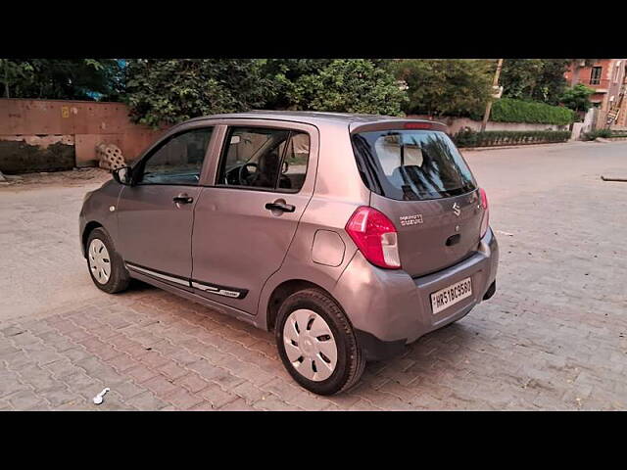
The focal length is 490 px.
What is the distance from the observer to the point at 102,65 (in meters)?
12.0

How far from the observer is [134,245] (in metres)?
4.16

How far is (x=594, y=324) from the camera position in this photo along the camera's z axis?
4242 millimetres

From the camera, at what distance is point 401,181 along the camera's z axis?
3.00 m

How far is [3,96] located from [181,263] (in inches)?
416

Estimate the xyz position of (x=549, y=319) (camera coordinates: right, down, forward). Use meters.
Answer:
(2.07, 0.75, 4.32)

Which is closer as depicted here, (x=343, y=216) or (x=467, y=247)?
(x=343, y=216)

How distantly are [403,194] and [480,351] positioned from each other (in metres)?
1.54

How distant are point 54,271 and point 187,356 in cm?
262

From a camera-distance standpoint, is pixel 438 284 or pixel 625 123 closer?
pixel 438 284

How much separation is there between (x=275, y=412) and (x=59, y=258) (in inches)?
158

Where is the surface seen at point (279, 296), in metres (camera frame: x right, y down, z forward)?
(-0.22, 0.40, 3.22)

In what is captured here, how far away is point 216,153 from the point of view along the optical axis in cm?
358

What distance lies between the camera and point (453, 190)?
10.9 feet

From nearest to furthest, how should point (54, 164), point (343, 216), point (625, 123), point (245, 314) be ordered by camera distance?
point (343, 216) → point (245, 314) → point (54, 164) → point (625, 123)

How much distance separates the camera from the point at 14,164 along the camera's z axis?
11.5 meters

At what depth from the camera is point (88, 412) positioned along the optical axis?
2.79 meters

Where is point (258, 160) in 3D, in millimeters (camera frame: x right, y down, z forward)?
(-389, -526, 3447)

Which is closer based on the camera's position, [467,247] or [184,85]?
[467,247]

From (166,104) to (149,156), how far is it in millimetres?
9252

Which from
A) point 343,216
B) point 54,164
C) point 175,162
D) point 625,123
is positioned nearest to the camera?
point 343,216

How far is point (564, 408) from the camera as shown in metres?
2.96

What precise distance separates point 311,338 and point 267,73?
13.8 metres
